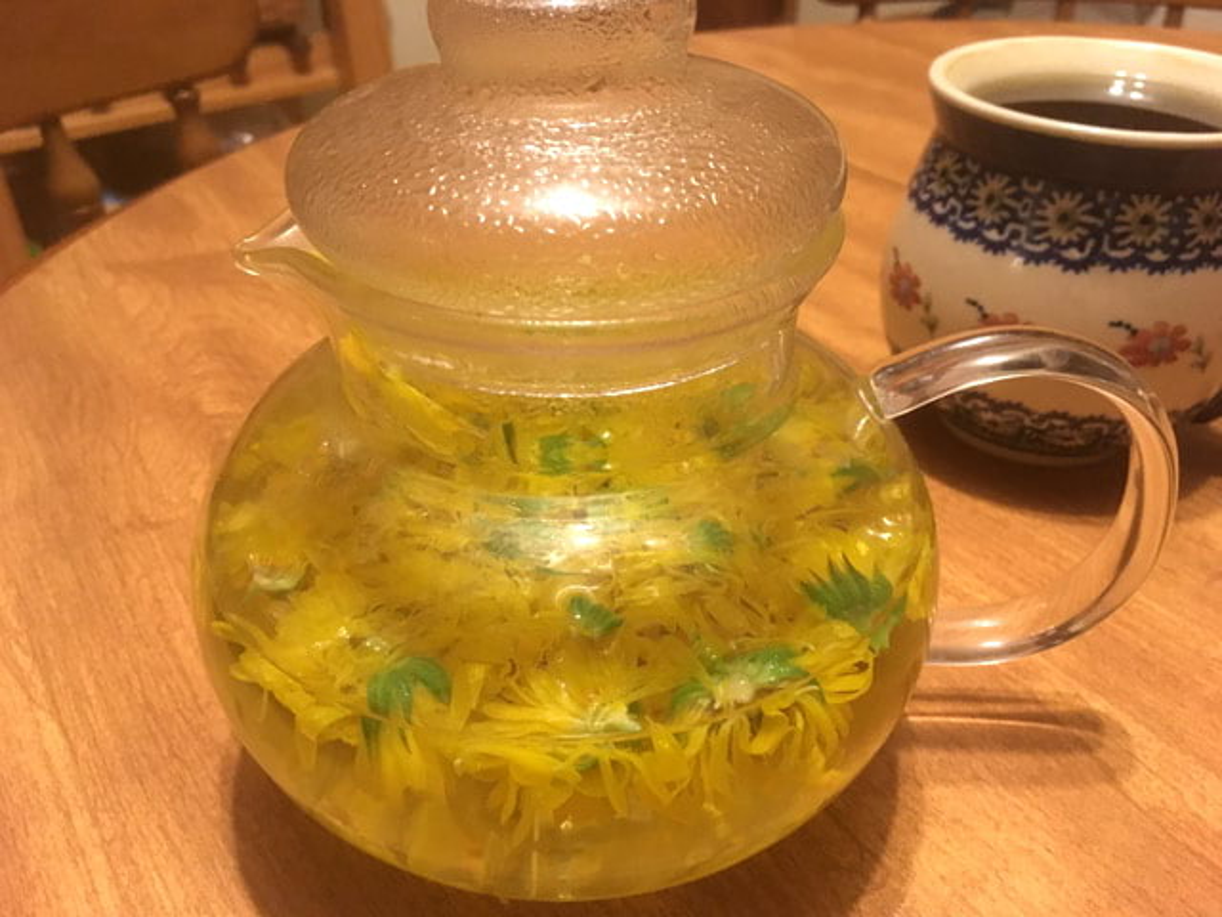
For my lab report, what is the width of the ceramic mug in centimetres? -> 10.1 cm, roughly.
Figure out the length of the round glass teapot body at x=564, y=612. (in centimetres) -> 13.1 cm, roughly.
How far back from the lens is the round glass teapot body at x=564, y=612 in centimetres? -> About 33.3 cm.
